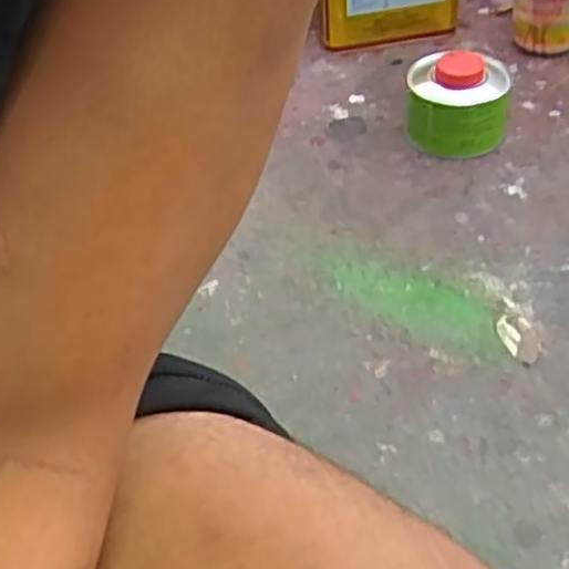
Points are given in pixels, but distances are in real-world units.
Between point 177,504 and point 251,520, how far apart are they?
33 millimetres

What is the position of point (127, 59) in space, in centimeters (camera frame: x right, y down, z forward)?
(-3.9, -5.6, 19.3)

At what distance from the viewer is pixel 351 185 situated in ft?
2.432

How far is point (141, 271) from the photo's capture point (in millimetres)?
225

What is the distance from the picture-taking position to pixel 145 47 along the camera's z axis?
0.632 feet

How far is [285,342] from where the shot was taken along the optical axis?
60.4cm

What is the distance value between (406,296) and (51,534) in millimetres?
440

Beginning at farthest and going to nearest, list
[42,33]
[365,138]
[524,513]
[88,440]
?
[365,138] > [524,513] > [88,440] > [42,33]

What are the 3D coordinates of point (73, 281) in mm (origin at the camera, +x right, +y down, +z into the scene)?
(-59, -1, 215)

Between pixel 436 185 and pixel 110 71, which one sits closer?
pixel 110 71

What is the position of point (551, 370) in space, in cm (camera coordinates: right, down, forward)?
(19.6, 6.3, 56.0)

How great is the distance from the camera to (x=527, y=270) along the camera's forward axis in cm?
64.0

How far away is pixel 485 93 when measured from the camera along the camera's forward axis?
73.5 centimetres

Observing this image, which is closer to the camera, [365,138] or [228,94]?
[228,94]

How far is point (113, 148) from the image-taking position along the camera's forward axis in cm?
20.2

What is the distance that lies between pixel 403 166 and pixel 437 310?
0.661 feet

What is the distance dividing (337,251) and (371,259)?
0.031 metres

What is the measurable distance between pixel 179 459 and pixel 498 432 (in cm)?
31.3

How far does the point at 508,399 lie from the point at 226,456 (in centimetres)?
33.1

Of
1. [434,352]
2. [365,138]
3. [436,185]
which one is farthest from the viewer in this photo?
[365,138]

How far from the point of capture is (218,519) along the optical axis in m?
0.248

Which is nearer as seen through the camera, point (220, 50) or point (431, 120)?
point (220, 50)

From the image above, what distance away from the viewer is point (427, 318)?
0.612m
